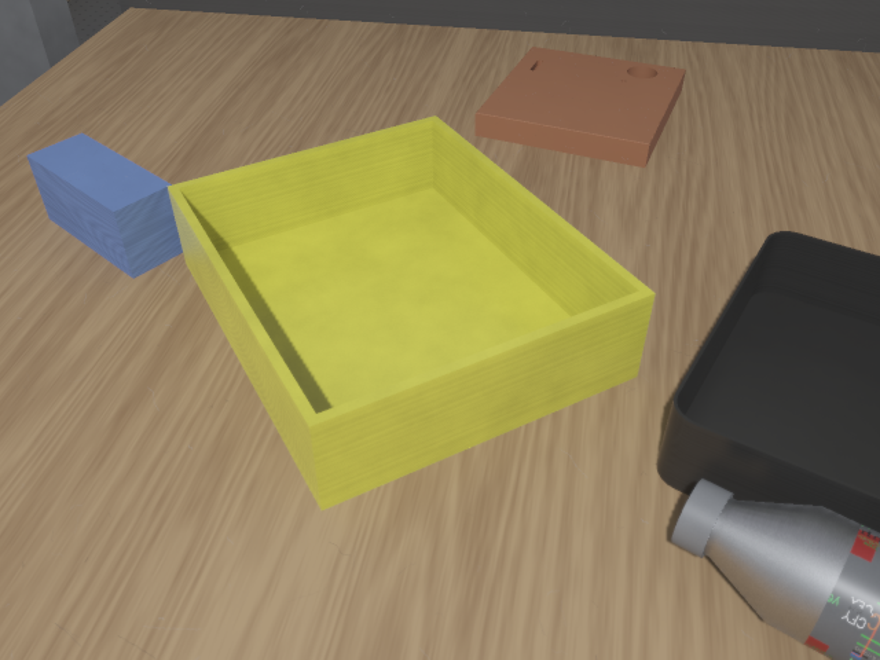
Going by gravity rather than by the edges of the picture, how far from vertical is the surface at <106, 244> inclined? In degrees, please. 0°
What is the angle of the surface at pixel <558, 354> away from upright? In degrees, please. 0°
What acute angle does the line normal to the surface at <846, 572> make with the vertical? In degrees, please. 26°
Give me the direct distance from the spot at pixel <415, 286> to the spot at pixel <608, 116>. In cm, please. 24.3 centimeters
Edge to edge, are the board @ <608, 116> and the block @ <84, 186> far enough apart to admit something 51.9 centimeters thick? no
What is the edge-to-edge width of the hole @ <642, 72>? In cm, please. 2.5 centimeters
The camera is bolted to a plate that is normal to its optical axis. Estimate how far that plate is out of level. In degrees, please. 49°
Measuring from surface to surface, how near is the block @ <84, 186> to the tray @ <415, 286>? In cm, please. 1.1 centimeters
